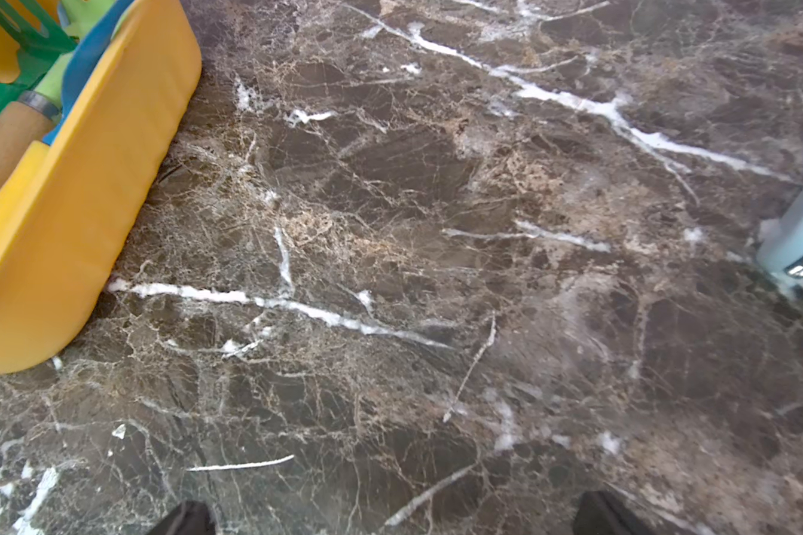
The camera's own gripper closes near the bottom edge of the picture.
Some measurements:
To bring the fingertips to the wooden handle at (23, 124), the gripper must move 7.8 inches left, 2.7 inches up and 6.5 inches forward.
